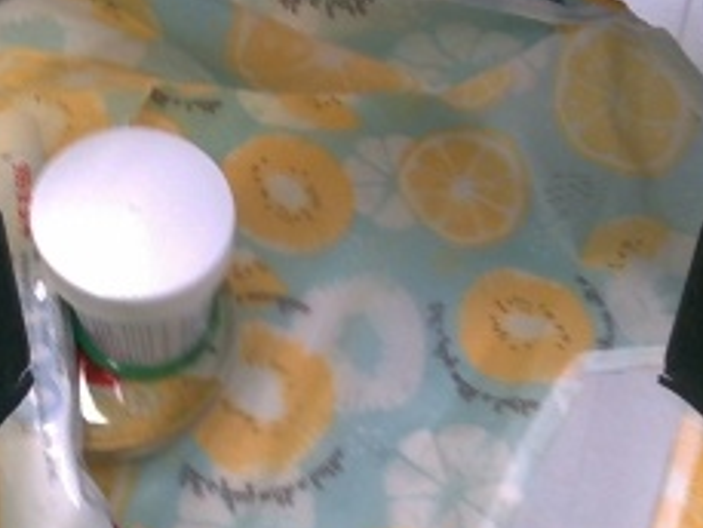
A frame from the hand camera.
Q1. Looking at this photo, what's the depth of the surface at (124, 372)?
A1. 16.6 cm.

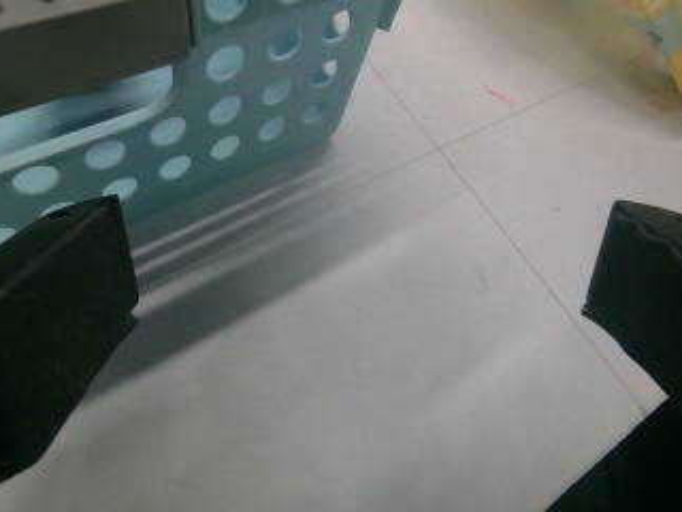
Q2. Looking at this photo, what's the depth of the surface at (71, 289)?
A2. 6.7 cm.

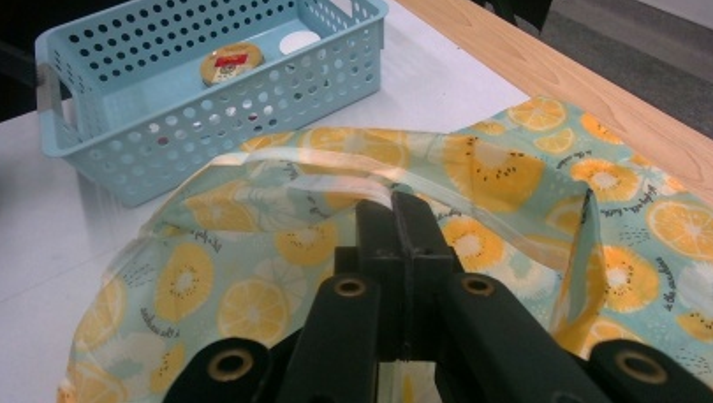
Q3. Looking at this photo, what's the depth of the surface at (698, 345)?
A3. 22.2 cm.

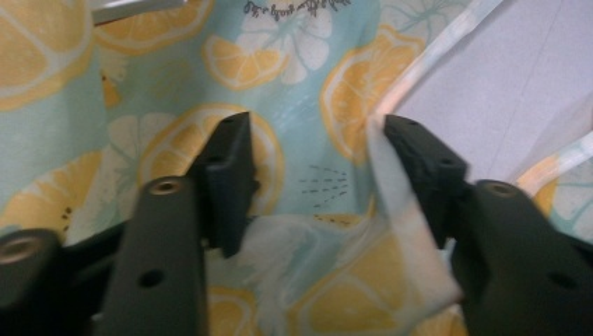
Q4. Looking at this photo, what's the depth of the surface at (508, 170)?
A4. 10.7 cm.

